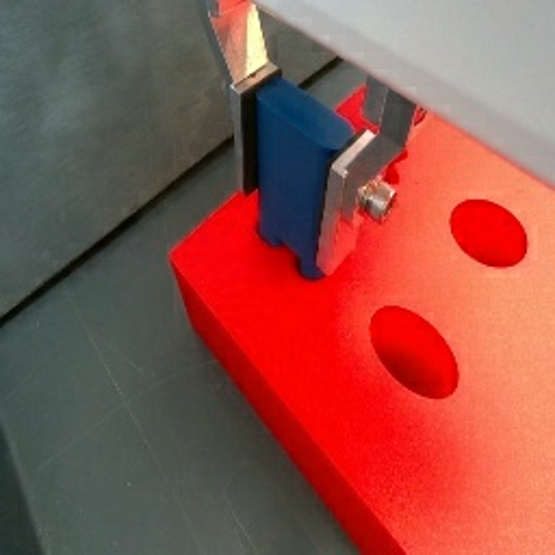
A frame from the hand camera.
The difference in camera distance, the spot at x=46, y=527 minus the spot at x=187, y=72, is -4 inches.
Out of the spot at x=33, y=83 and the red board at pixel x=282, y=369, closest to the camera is the red board at pixel x=282, y=369.
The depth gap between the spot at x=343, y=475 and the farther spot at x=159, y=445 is 2 inches.
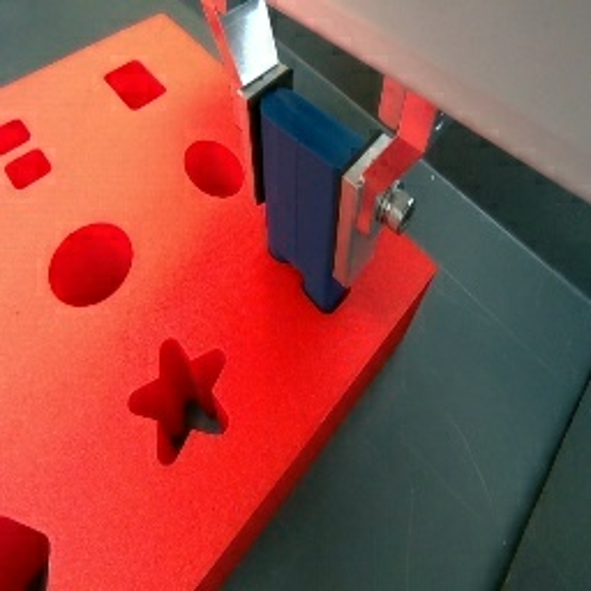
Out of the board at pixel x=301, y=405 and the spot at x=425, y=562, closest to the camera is the board at pixel x=301, y=405.
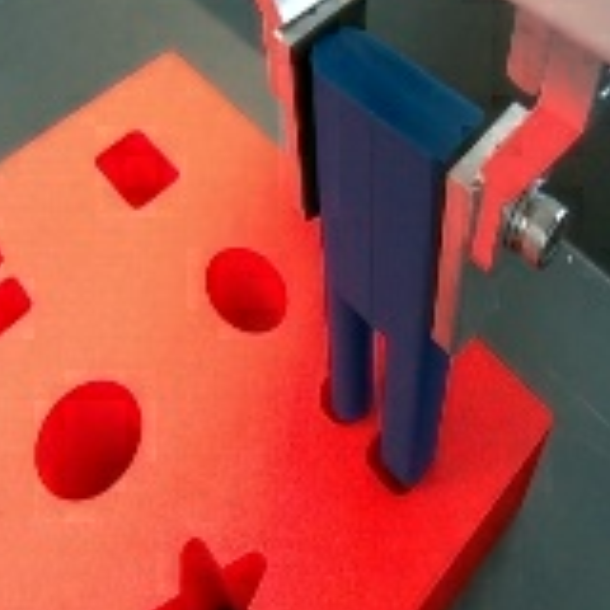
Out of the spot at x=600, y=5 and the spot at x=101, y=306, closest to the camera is the spot at x=600, y=5.
